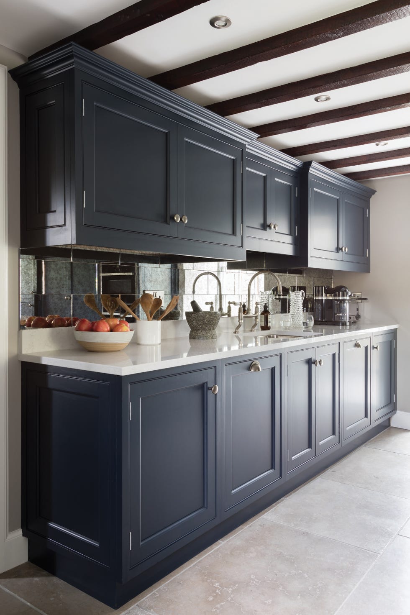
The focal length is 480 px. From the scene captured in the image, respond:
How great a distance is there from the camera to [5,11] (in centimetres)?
186

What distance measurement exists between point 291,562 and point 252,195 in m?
2.14

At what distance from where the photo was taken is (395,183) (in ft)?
14.5

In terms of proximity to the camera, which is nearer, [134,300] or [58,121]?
[58,121]

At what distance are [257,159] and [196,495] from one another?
84.1 inches

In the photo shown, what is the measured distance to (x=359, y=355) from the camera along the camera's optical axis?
12.3 feet

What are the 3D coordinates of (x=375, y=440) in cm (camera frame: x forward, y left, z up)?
(410, -146, -114)

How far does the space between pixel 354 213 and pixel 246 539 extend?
3018 mm

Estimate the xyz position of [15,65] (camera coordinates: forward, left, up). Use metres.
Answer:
(2.16, 0.86, 1.09)

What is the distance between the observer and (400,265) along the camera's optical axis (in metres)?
4.45

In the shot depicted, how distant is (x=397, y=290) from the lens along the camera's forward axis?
4484mm

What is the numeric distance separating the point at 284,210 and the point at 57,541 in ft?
8.43

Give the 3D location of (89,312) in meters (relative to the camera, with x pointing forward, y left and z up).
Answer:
(2.42, 0.58, -0.03)

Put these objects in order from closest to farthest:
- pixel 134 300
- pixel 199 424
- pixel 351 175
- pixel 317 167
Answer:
pixel 199 424 → pixel 134 300 → pixel 317 167 → pixel 351 175

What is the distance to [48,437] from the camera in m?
2.10

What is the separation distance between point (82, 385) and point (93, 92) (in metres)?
1.23

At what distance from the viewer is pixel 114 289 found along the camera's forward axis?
254 cm

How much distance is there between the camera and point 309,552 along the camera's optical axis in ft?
7.57

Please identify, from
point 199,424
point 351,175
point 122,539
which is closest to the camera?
point 122,539

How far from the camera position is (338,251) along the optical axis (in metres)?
4.08

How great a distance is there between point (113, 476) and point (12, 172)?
140cm

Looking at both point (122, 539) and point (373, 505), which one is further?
point (373, 505)

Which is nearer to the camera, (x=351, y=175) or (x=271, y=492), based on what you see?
(x=271, y=492)
